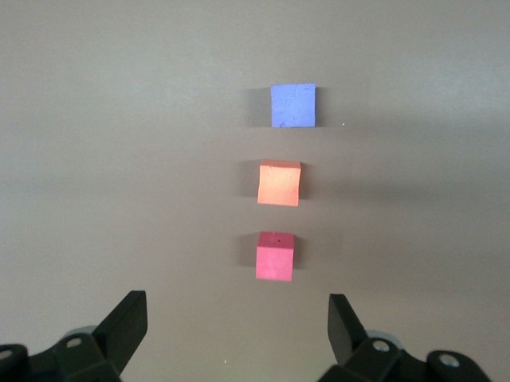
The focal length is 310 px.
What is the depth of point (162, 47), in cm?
48.1
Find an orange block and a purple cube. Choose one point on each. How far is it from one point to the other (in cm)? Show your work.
Orange block: pixel (280, 183), depth ≈ 47.0 cm
Purple cube: pixel (292, 104), depth ≈ 43.4 cm
Offset across the image ≈ 11.1 cm
Depth offset = 47.0 - 43.4 = 3.6 cm
Total distance = √(offset across the image² + depth offset²) = √(11.1² + 3.6²) = 11.7 cm
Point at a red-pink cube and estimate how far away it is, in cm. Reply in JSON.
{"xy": [275, 256], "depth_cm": 50.5}
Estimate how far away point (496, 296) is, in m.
0.55
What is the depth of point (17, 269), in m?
0.63
